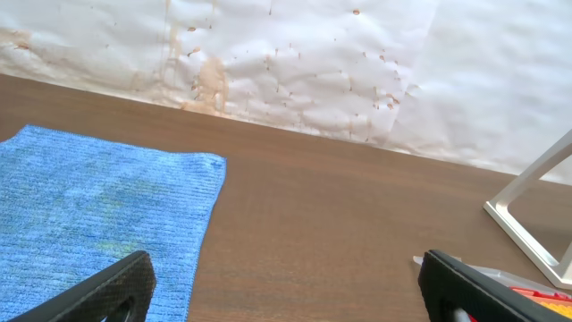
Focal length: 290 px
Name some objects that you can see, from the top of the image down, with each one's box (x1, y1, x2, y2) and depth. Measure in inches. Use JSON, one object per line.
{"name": "blue cloth", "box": [0, 125, 226, 322], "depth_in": 12.5}
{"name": "white metal stand", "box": [484, 131, 572, 289], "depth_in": 16.3}

